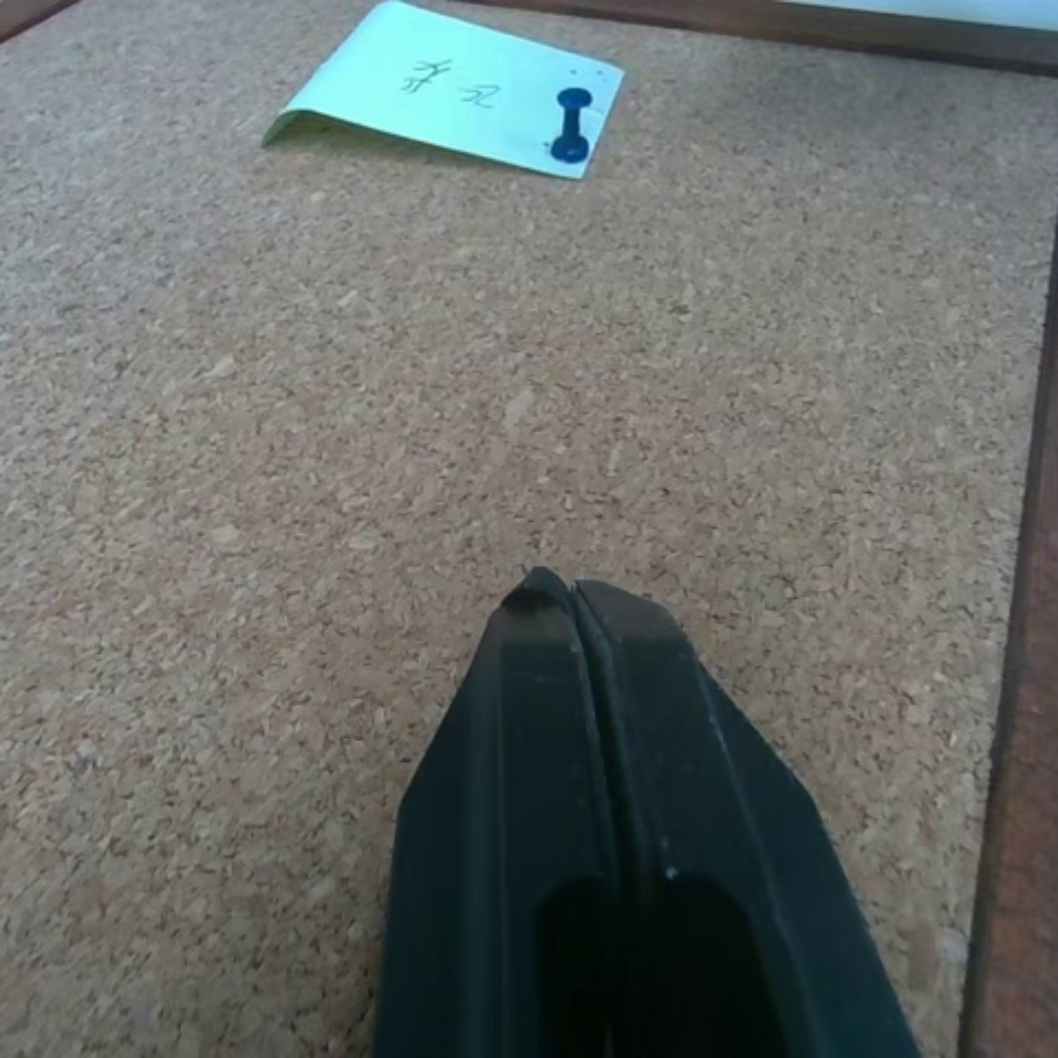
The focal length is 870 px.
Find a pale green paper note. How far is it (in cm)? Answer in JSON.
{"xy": [422, 76], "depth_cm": 18.9}
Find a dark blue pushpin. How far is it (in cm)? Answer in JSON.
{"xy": [569, 148], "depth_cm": 17.2}
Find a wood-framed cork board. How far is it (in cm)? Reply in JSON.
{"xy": [142, 406], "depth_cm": 13.2}
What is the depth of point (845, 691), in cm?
9.7
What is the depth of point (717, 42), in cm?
20.5
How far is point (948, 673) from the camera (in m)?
0.098
